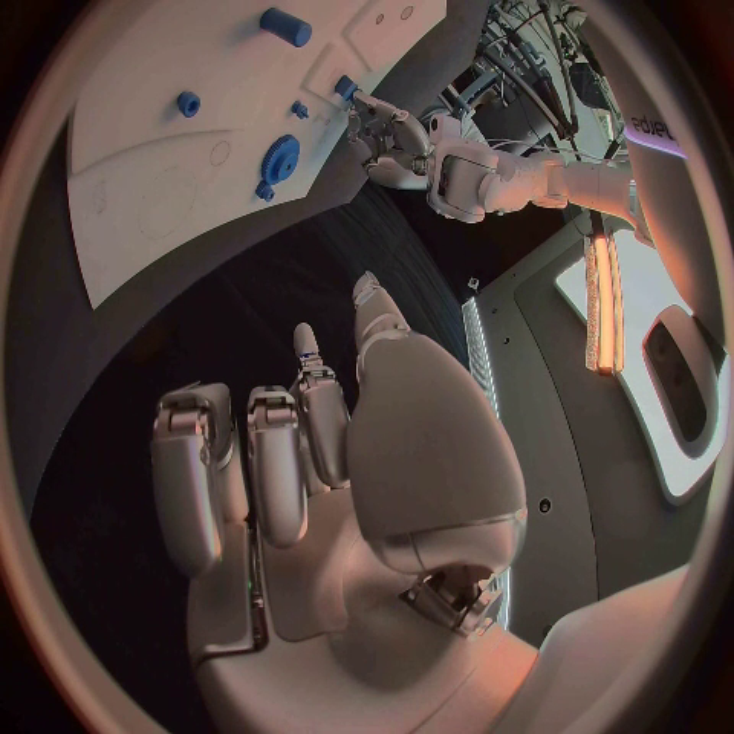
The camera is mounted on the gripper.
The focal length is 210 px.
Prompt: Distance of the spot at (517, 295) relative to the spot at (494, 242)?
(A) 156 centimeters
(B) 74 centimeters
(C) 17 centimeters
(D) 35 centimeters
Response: (B)

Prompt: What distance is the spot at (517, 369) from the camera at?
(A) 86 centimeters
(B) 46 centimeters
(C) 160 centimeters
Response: (C)

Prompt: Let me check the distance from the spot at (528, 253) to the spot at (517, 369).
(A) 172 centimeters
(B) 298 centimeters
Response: (A)

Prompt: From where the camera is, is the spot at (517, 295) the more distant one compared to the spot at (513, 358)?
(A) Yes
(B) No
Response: (A)

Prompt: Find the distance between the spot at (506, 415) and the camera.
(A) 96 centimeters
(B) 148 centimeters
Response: (B)

